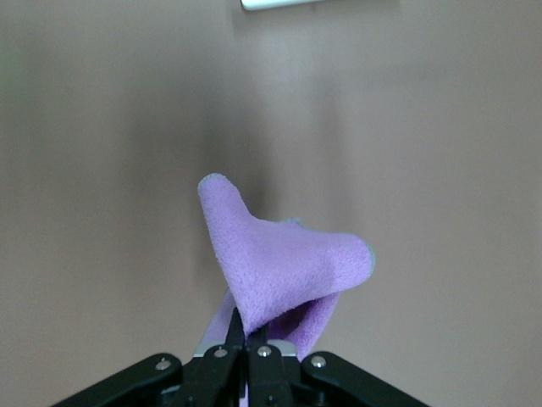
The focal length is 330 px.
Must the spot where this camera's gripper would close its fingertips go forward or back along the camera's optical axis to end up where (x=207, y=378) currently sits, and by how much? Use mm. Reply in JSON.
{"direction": "back", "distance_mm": 65}

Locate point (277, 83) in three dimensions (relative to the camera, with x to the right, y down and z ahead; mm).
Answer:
(6, -176, 475)

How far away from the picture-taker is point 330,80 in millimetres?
476

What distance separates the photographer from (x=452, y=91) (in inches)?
18.77

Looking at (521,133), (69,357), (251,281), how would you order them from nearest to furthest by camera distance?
(251,281) < (69,357) < (521,133)

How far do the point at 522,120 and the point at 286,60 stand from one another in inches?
13.98

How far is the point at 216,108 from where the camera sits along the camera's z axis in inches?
18.42

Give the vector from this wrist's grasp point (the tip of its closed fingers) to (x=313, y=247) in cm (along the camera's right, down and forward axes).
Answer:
(3.2, -3.7, 1.1)

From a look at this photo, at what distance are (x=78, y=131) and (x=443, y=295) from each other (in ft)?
1.814

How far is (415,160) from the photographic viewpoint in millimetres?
462

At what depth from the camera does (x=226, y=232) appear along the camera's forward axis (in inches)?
6.49

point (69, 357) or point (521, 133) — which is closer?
point (69, 357)

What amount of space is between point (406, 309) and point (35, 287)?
493mm

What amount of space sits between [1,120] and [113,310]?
0.314 m

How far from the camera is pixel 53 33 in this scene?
1.577 feet

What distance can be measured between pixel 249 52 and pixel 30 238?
0.400 meters

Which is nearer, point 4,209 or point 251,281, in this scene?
point 251,281

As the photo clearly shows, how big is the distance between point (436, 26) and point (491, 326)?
17.23 inches

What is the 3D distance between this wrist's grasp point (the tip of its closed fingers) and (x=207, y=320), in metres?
0.289

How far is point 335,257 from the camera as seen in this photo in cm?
17.2

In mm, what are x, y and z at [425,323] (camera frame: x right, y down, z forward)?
(202, 157, 431)

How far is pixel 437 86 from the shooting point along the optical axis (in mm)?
477

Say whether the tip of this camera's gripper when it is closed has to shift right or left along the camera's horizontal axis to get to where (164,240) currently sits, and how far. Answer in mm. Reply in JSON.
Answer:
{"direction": "left", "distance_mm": 135}

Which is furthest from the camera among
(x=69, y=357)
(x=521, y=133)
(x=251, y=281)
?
(x=521, y=133)

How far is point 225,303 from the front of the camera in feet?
0.554

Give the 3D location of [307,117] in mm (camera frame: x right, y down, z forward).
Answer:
(50, -125, 468)

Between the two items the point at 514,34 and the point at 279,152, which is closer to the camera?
the point at 279,152
